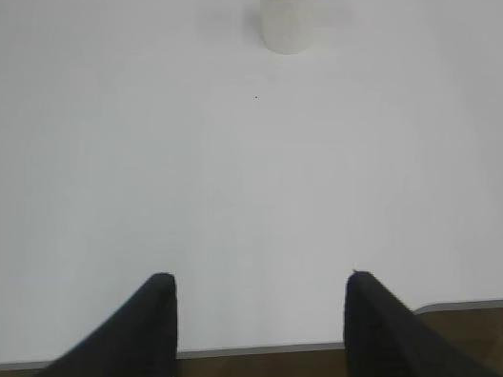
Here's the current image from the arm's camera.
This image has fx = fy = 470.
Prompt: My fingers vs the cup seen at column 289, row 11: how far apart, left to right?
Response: 3.3 cm to the right

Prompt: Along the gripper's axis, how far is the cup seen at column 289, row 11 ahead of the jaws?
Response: 42.4 cm

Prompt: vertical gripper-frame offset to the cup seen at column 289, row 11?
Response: 6.6 cm up

